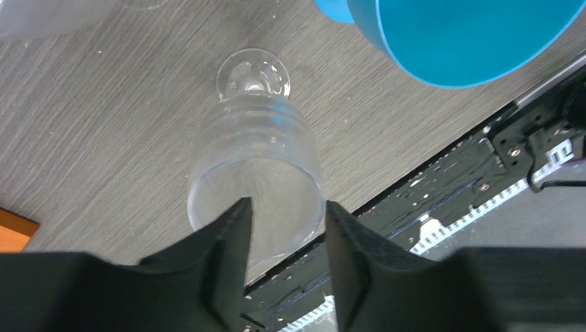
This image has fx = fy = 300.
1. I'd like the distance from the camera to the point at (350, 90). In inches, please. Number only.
11.4
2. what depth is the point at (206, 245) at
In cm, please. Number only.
8.3
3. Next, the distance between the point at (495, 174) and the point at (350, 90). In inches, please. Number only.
8.7
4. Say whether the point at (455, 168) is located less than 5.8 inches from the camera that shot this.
No.
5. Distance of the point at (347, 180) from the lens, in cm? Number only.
34.7
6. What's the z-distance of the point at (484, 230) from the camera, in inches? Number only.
16.6
